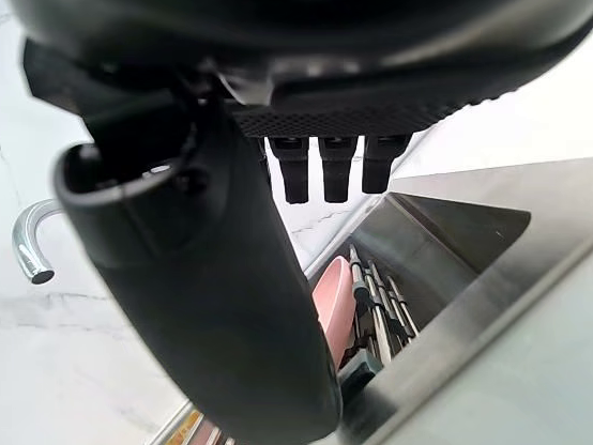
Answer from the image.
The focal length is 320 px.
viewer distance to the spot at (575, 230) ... 2.5 inches
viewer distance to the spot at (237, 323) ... 2.5 inches
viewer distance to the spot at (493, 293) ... 2.9 inches
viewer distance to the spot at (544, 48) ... 2.0 inches
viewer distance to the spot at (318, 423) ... 3.5 inches
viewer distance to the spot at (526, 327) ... 2.3 inches
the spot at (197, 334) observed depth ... 2.5 inches
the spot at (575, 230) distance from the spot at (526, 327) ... 0.9 inches
